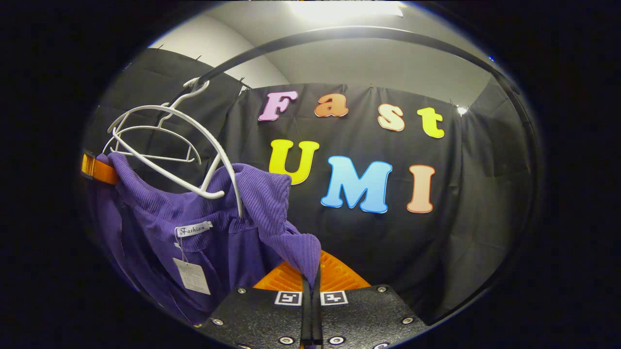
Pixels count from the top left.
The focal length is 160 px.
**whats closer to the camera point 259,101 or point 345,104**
point 345,104

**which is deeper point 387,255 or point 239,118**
point 239,118

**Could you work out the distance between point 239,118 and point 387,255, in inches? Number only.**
62

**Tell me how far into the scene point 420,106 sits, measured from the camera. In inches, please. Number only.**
32

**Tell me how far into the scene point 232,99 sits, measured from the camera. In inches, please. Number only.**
49

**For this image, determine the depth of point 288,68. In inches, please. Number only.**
86

